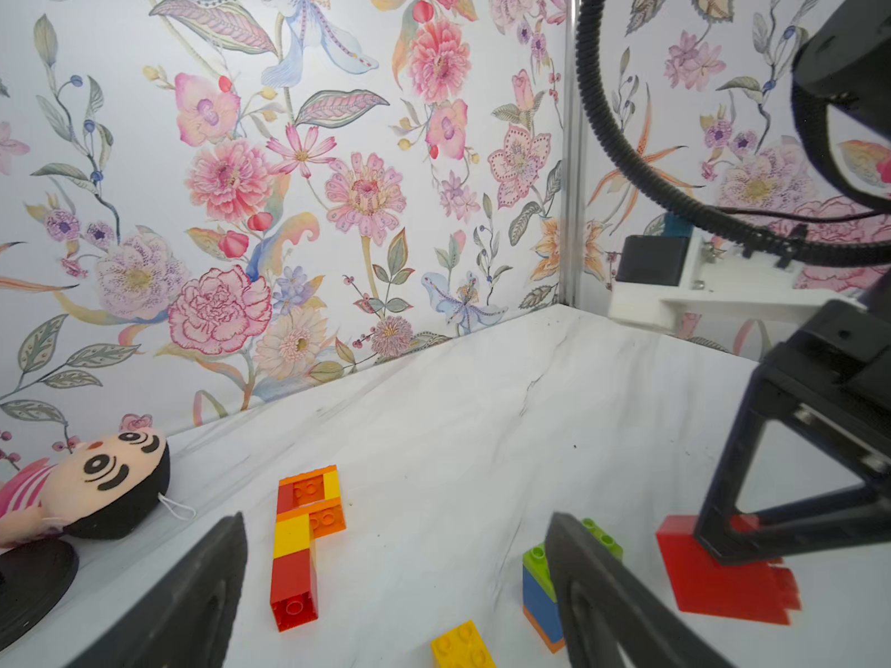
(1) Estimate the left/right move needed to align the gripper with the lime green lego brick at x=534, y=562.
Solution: Around 9.7cm to the right.
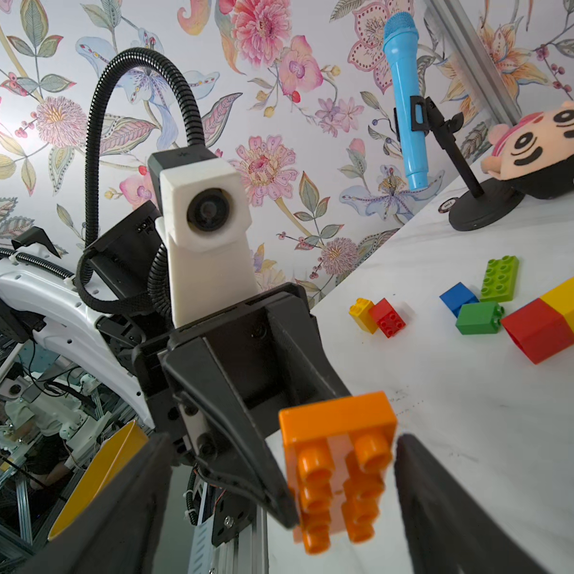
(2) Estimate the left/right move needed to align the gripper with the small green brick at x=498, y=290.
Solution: Around 24.1cm to the right.
